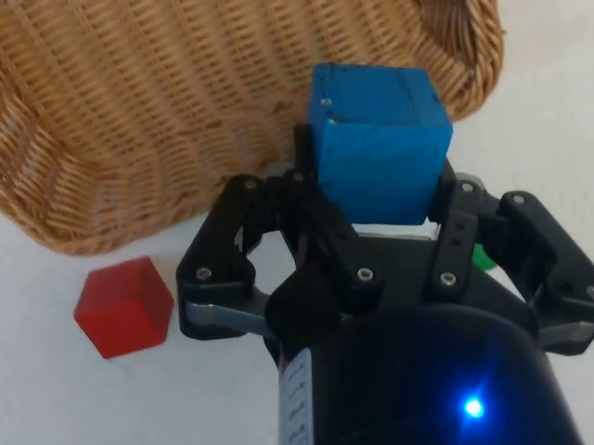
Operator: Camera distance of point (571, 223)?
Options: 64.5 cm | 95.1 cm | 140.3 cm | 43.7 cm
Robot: 43.7 cm
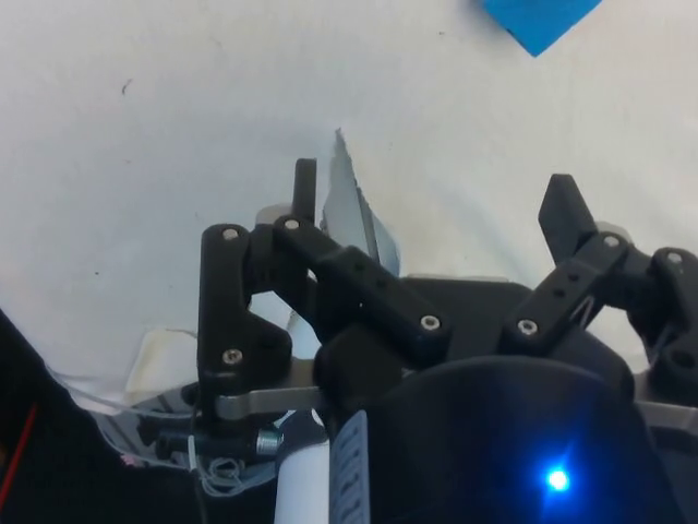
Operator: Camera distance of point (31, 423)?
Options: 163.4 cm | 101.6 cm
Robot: 101.6 cm
